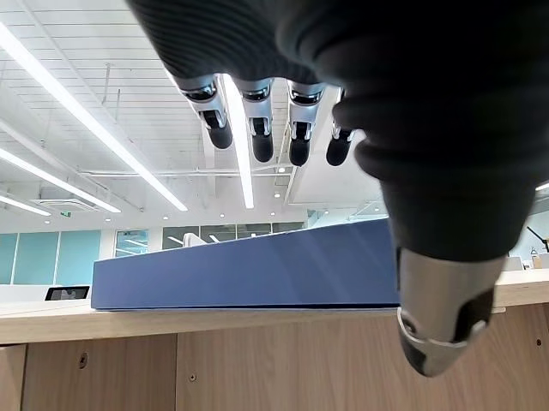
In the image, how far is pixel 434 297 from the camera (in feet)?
0.25

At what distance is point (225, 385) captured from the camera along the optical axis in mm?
434

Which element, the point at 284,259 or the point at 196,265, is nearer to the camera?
the point at 284,259

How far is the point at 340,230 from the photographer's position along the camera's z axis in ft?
0.46

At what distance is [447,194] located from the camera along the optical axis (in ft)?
0.20

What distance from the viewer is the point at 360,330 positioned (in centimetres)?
47.1

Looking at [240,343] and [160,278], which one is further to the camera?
[240,343]

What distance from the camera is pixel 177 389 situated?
1.380 feet

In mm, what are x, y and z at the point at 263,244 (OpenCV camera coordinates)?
(-10, 14, 156)

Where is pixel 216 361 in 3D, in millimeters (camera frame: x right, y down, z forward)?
(-105, 232, 440)

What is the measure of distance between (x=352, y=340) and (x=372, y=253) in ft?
1.29

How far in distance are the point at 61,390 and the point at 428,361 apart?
26.6 cm

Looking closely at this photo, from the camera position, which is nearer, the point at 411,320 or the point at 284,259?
the point at 411,320

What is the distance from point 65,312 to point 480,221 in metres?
0.25

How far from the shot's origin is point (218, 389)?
1.416 ft

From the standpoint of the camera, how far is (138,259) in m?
0.19

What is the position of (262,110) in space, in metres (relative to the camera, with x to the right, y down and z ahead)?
(-0.010, -0.063, 0.152)

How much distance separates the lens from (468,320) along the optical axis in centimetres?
7.7

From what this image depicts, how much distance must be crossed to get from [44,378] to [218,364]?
282 mm

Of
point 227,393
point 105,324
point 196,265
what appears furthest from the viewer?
point 227,393

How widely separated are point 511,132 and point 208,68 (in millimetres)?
80

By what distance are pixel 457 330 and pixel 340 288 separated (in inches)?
2.34

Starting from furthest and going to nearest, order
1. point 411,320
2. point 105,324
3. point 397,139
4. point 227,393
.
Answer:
point 227,393
point 105,324
point 411,320
point 397,139
